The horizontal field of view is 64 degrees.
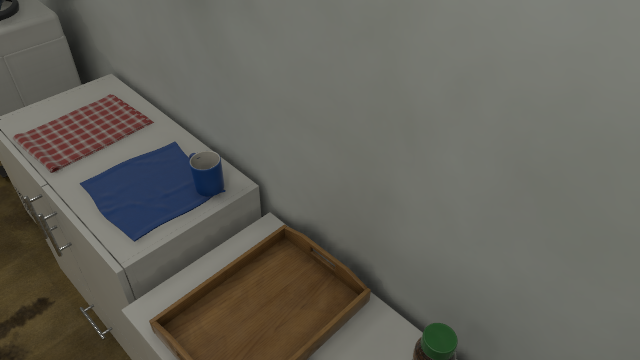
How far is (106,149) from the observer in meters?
1.49

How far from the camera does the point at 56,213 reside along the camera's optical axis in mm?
1384

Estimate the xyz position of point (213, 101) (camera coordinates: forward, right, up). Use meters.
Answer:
(1.374, -0.285, 0.210)

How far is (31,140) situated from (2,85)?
14.83 inches

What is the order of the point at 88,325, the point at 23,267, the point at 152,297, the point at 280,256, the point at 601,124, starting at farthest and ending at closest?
the point at 23,267 → the point at 88,325 → the point at 280,256 → the point at 152,297 → the point at 601,124

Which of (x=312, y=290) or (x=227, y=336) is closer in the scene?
(x=227, y=336)

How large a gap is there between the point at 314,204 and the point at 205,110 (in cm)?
43.9

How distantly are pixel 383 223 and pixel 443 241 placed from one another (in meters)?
0.15

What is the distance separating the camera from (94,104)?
5.396 ft

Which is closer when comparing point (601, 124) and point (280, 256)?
point (601, 124)

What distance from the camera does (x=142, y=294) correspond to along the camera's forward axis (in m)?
1.26

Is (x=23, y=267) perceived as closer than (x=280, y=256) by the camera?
No

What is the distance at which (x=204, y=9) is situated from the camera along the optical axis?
1189 millimetres

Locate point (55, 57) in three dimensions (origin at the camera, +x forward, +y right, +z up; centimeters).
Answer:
(180.5, -93.2, 43.1)

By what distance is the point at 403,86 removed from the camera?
857 millimetres

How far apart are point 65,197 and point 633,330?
1281 millimetres

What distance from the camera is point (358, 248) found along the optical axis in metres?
1.20

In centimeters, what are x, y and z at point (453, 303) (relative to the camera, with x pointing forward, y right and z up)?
(103.9, 27.1, -25.0)

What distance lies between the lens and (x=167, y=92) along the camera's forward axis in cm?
156.3

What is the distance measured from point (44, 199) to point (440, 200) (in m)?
1.11

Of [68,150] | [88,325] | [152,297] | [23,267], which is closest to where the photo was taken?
[152,297]

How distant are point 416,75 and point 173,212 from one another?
752mm

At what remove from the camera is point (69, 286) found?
2089 millimetres
